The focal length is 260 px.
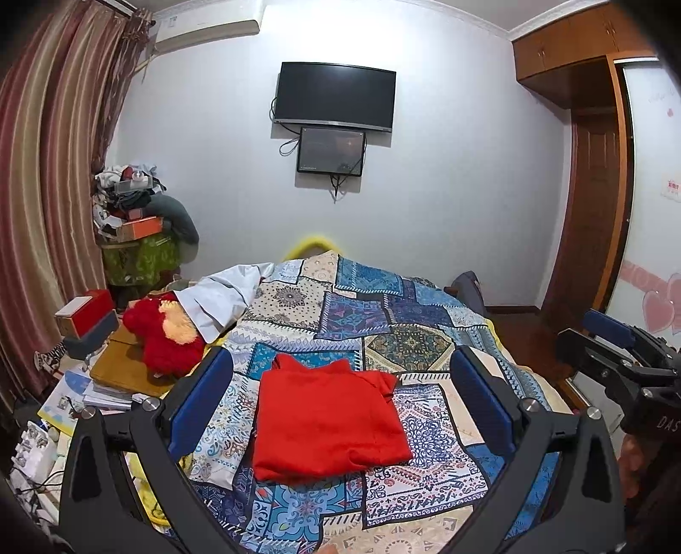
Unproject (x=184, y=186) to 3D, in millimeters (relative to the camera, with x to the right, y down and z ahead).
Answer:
(-1100, -619, 1530)

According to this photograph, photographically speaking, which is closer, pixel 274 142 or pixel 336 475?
pixel 336 475

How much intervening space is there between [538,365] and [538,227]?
46.99 inches

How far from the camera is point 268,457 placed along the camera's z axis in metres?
0.317

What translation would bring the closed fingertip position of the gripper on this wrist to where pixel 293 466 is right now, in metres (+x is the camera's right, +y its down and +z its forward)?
(-0.071, 0.250, 0.178)

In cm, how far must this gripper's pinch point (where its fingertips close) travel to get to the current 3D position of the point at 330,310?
71.4

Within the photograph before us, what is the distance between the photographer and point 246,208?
5.372 feet

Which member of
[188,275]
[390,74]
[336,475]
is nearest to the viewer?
[336,475]

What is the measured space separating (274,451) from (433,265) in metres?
1.759

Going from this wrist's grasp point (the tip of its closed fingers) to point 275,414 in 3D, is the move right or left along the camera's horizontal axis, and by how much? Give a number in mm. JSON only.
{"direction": "left", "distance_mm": 110}

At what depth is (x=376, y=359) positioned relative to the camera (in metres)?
0.598

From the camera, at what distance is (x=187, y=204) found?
1.575 m

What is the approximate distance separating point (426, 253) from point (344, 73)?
4.514 ft

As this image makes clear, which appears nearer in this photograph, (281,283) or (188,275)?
(281,283)

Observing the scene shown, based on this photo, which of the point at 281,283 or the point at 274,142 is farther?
the point at 274,142

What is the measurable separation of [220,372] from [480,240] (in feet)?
6.820

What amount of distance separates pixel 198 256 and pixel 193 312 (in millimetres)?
1264

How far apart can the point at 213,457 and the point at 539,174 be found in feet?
8.464

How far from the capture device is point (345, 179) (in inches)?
63.70

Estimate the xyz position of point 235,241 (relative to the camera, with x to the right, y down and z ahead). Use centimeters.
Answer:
(-73.2, -23.3, 170.9)

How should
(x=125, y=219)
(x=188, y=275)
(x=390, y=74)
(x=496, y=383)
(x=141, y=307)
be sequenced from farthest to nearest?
(x=188, y=275), (x=390, y=74), (x=125, y=219), (x=141, y=307), (x=496, y=383)

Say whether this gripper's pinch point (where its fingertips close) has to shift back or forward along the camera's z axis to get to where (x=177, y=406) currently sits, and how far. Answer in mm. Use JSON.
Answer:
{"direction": "back", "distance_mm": 66}

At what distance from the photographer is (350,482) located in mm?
312

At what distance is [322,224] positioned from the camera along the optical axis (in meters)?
1.717

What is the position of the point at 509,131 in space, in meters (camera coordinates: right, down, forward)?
(1.318, -1.122, 1.506)

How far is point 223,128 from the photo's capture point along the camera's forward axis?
142.3 centimetres

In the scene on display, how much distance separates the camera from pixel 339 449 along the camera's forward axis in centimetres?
33.7
